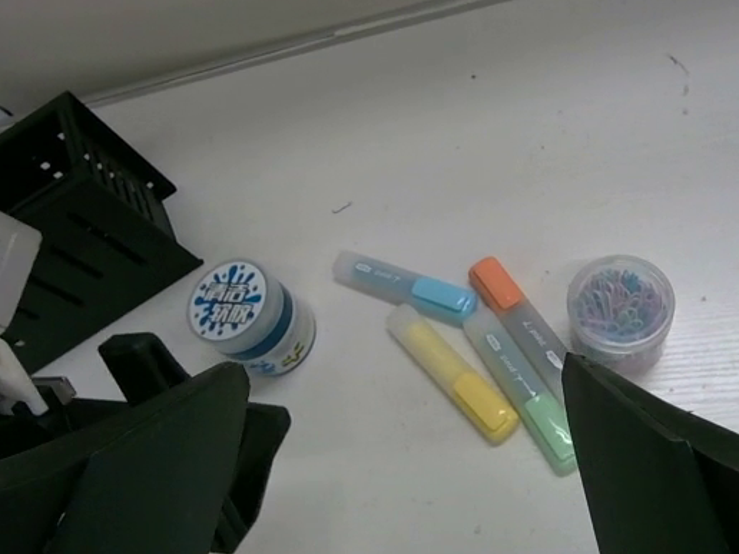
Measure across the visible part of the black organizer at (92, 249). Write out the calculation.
Real size ≈ 16.3 cm
Edges: (5, 132), (122, 314)
Apparent size = √((122 − 5)² + (314 − 132)²) = 216 px
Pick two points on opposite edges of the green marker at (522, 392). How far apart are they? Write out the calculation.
Real size ≈ 2.4 cm
Edges: (510, 400), (542, 379)
Apparent size = √((542 − 510)² + (400 − 379)²) = 38 px
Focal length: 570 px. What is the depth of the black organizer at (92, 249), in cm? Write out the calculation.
Distance from the camera = focal length × real size / apparent size = 570 × 16.3 / 216 = 43.0 cm
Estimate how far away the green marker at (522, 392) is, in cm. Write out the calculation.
Distance from the camera = focal length × real size / apparent size = 570 × 2.4 / 38 = 36.0 cm
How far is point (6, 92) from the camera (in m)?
0.710
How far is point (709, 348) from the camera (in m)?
0.347
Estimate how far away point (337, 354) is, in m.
0.418
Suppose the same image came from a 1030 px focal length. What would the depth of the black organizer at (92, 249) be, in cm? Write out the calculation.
Distance from the camera = focal length × real size / apparent size = 1030 × 16.3 / 216 = 77.7 cm
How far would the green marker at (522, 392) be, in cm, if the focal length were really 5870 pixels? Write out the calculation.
Distance from the camera = focal length × real size / apparent size = 5870 × 2.4 / 38 = 370.7 cm
